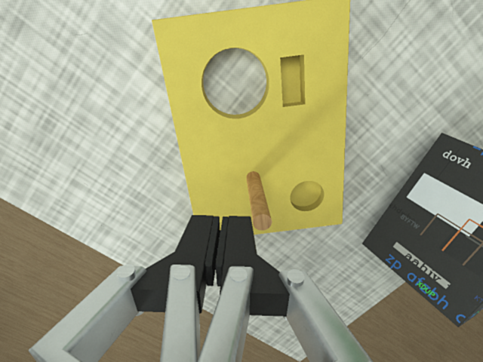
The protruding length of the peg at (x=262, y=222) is 0.065 m.
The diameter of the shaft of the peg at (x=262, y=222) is 0.011 m.
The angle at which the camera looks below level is 66°.
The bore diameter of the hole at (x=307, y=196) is 0.028 m.
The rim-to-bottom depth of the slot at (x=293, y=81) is 0.013 m.
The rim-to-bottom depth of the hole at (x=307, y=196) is 0.009 m.
